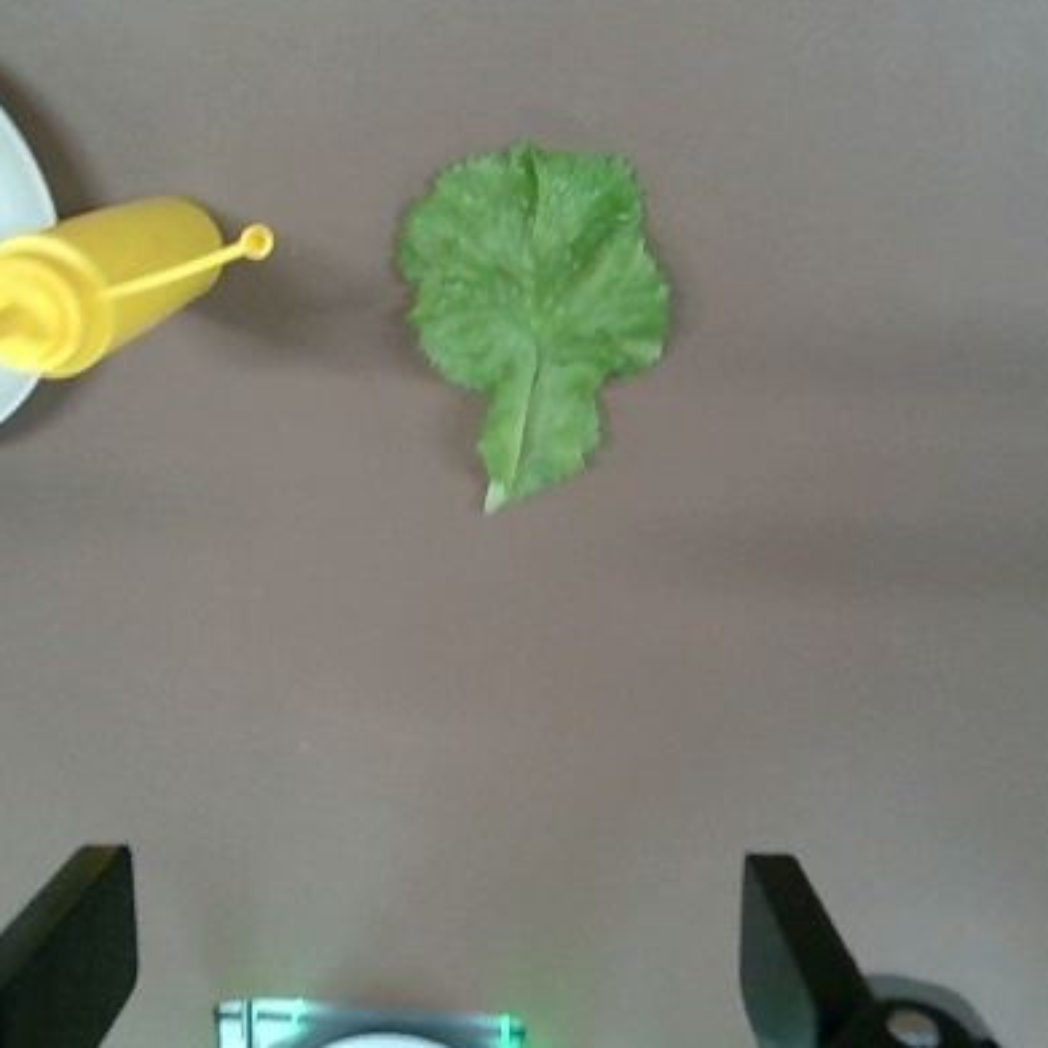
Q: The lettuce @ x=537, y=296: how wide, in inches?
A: Around 4.3in, I'd say.
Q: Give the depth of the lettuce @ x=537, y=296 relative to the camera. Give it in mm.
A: 458mm.
